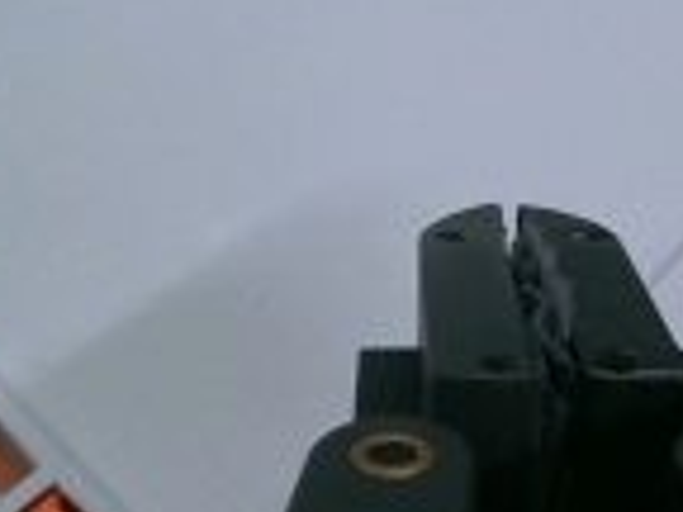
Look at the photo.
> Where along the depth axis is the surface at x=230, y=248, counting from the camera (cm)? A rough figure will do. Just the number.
12
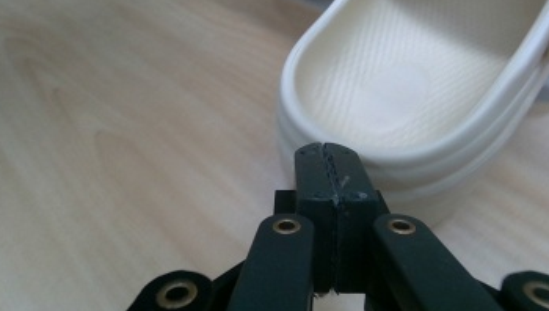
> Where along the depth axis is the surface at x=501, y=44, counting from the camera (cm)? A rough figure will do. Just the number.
16
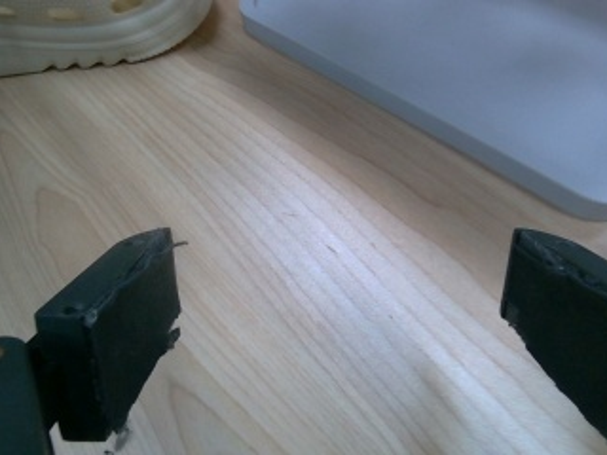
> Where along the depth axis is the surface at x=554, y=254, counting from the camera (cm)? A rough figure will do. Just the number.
8
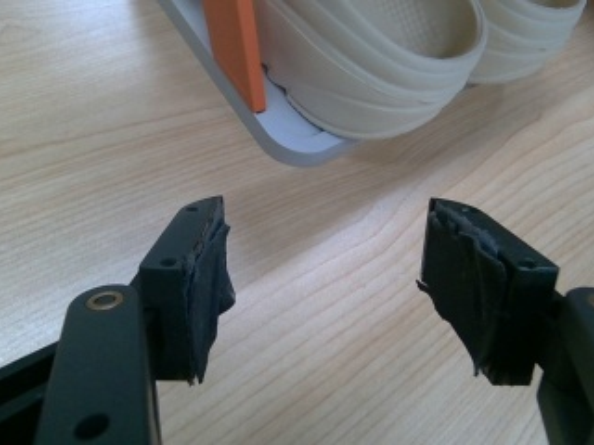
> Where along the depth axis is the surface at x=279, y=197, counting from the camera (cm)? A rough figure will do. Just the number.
19
